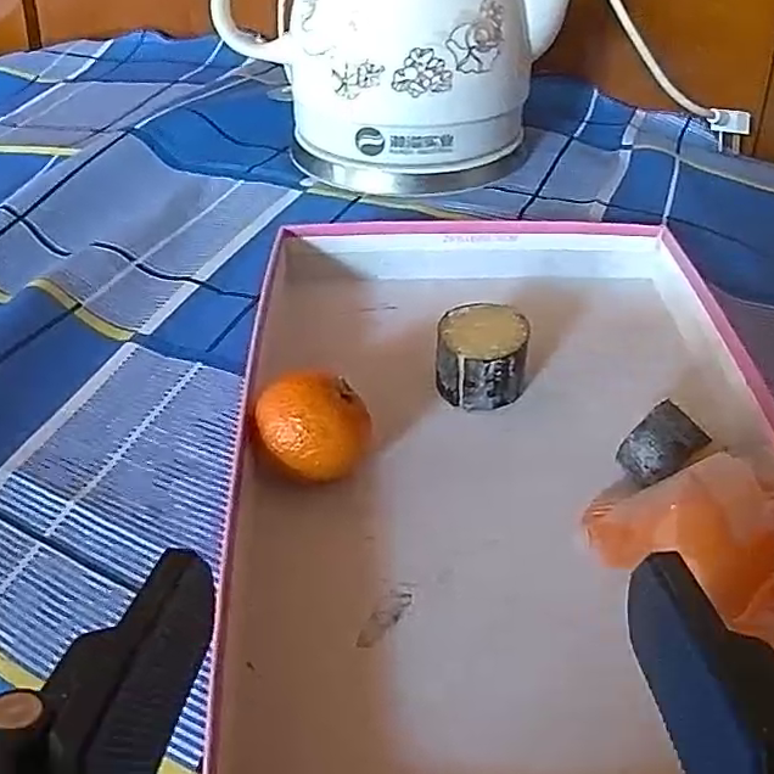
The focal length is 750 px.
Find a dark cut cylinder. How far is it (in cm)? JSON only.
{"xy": [483, 357], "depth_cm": 27.5}
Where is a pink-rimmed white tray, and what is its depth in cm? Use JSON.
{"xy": [730, 342], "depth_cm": 28.6}
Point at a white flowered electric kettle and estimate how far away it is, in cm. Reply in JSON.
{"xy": [414, 50], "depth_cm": 38.3}
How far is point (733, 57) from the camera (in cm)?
50.5
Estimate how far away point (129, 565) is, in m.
0.23
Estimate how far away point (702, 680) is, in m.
0.08
